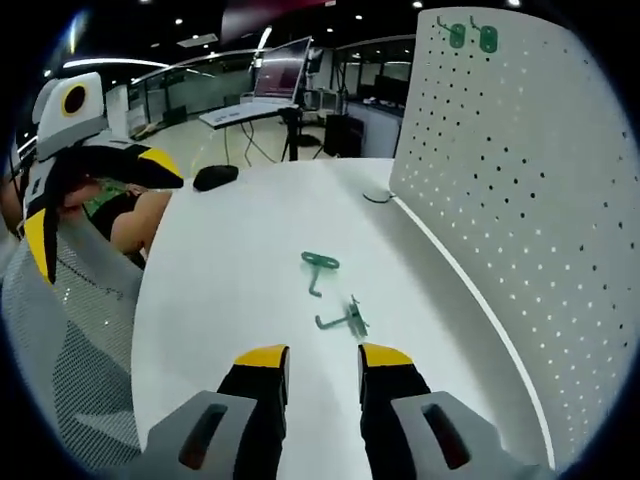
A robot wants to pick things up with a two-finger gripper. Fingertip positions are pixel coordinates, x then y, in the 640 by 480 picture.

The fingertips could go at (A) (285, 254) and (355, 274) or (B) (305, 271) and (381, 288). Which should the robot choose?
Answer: A

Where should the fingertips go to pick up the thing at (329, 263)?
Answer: [[288, 259], [350, 270]]

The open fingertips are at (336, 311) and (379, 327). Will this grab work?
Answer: Yes

